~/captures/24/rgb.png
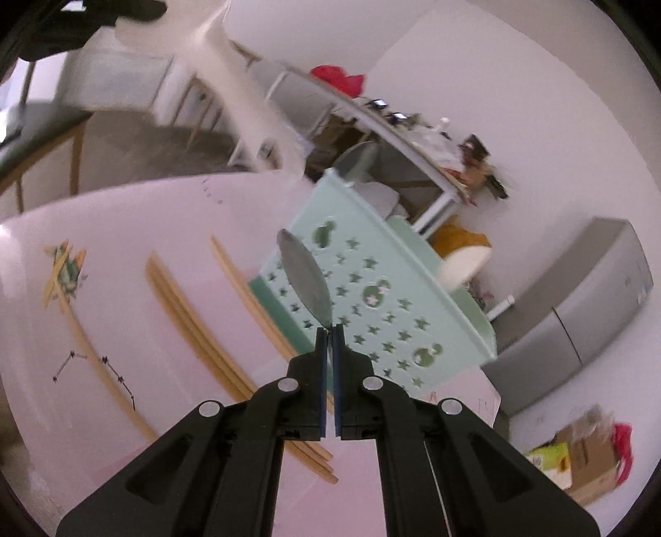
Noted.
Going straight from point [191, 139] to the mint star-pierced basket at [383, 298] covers 1751 mm.
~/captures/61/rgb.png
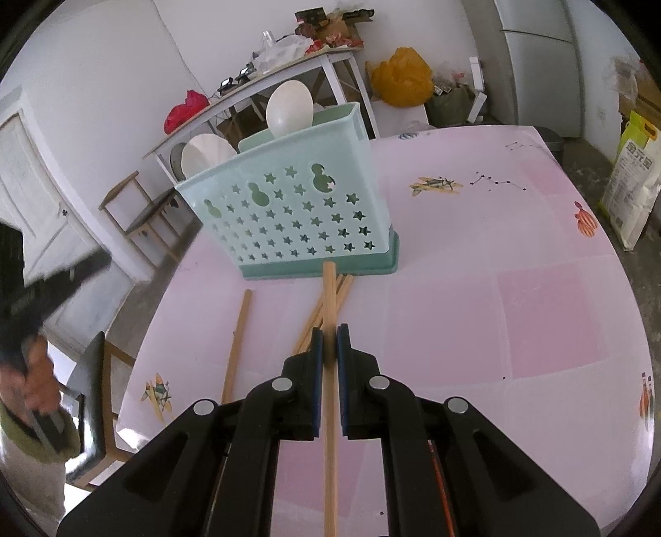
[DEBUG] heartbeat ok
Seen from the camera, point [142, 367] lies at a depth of 270 mm.
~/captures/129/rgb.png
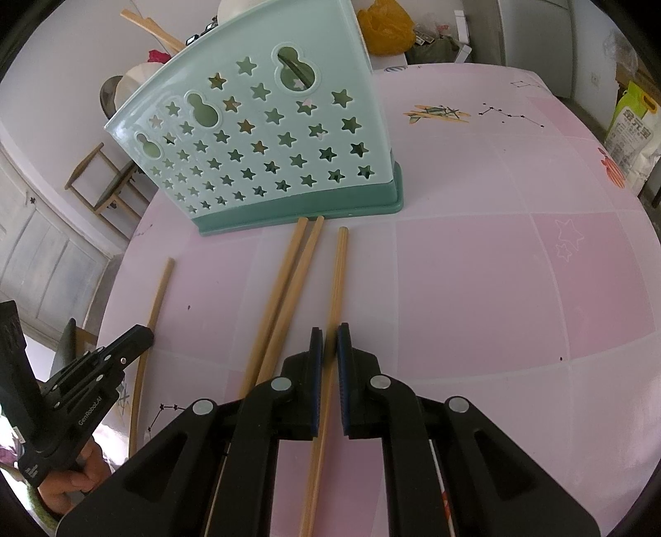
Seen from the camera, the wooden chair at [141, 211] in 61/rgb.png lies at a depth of 1486 mm.
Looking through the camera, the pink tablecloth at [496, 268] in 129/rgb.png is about 119 mm away.
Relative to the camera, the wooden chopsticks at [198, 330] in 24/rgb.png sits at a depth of 195 mm.
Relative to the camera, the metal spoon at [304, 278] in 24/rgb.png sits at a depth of 126 mm.
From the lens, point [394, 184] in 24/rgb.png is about 1848 mm away.
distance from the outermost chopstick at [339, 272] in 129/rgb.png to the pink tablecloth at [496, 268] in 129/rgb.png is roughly 92 mm
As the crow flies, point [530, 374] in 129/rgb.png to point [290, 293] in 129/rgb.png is 142 mm.
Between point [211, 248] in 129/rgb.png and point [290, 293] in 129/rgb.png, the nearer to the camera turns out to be point [290, 293] in 129/rgb.png.
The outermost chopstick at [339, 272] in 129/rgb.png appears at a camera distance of 149 mm.
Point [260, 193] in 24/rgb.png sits 422 mm from the camera.
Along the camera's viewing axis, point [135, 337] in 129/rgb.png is 156 mm out.
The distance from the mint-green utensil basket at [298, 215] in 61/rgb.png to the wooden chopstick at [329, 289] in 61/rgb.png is 91 mm.
